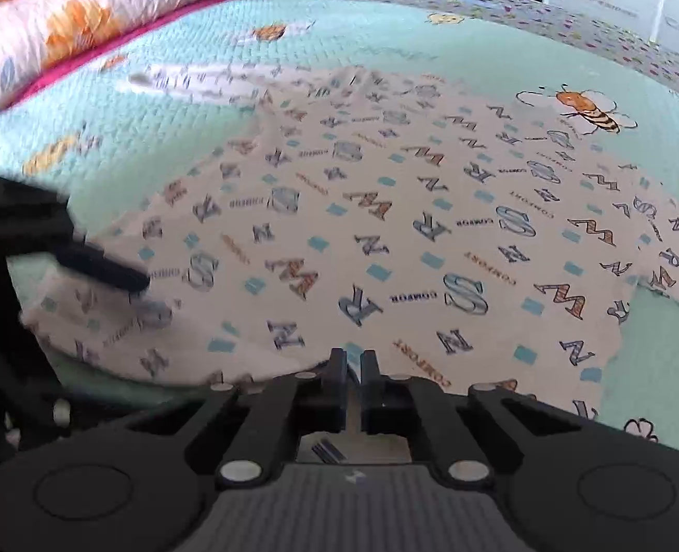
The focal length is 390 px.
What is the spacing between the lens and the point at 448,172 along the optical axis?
297 mm

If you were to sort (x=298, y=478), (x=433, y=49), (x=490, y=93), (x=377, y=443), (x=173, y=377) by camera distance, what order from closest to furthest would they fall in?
(x=298, y=478)
(x=377, y=443)
(x=173, y=377)
(x=490, y=93)
(x=433, y=49)

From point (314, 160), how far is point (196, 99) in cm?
24.1

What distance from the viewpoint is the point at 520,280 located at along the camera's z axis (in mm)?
223

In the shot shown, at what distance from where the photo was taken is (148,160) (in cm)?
34.5

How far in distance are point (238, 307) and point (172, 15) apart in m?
0.92

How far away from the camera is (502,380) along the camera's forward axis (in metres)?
0.18

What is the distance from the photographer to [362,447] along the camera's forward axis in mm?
156

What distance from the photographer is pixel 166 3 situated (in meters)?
0.69

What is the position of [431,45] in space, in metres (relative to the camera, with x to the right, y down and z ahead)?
(0.150, -0.382, 0.547)

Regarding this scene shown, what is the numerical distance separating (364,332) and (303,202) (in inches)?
4.64

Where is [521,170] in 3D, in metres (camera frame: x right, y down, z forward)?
(0.156, -0.090, 0.298)

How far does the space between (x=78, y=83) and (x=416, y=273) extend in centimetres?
76.4

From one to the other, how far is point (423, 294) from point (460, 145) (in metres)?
0.18

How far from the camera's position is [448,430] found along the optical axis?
0.07 meters

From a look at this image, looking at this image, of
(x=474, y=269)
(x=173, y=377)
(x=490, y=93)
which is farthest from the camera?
(x=490, y=93)

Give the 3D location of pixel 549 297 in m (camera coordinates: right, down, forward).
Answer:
(0.129, 0.014, 0.212)

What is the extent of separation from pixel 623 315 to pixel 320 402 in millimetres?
214

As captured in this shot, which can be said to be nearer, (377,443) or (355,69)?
(377,443)

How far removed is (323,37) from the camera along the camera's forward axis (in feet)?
1.94

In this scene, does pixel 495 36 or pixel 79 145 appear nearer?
pixel 79 145

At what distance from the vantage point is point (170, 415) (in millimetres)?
79

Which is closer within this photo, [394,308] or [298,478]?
[298,478]
